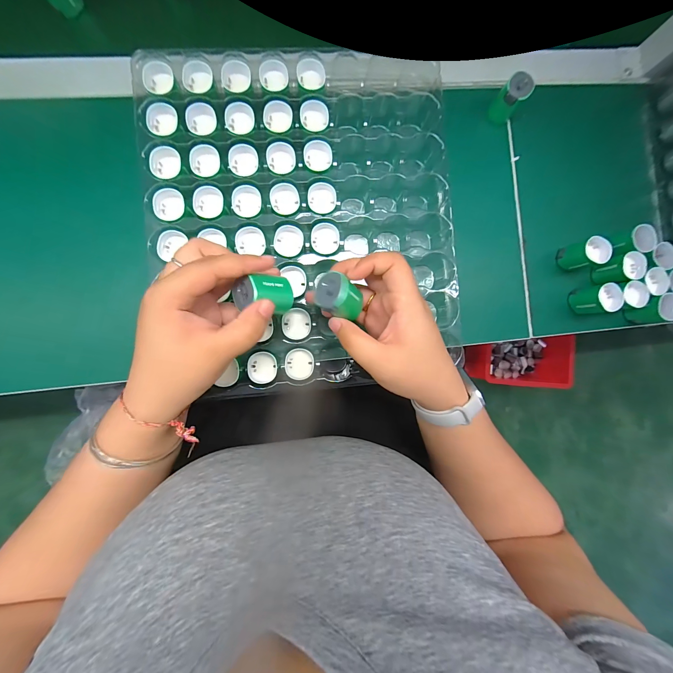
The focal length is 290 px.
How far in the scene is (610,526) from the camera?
45.24 inches

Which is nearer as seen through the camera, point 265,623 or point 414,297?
point 265,623

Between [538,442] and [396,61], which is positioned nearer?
[396,61]

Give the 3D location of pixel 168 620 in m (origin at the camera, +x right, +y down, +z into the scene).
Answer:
(-0.080, 0.136, 0.136)

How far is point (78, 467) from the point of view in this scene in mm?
211

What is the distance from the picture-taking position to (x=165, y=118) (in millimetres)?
279

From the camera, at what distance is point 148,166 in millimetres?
265

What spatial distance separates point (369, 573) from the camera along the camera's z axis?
0.15 meters

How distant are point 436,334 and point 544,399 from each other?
1148mm

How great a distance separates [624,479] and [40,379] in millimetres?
1796

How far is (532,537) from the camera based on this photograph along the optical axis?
262 mm

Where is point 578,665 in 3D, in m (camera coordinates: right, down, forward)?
(0.114, 0.155, 0.135)

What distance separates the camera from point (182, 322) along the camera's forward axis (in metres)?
0.18

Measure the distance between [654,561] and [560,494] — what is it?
1.327ft

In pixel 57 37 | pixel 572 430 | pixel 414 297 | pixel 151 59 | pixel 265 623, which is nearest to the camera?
pixel 265 623

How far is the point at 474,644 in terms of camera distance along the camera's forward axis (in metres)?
0.13

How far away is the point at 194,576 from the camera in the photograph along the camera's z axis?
14.9 centimetres

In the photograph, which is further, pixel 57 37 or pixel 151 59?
pixel 57 37

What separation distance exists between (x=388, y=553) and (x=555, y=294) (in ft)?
1.17

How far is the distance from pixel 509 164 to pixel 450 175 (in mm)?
65

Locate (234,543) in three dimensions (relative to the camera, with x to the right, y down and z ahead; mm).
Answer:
(-58, 116, 160)

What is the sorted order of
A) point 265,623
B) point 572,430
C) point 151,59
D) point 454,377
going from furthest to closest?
point 572,430 > point 151,59 > point 454,377 > point 265,623

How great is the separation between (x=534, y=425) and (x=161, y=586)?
130.1 centimetres
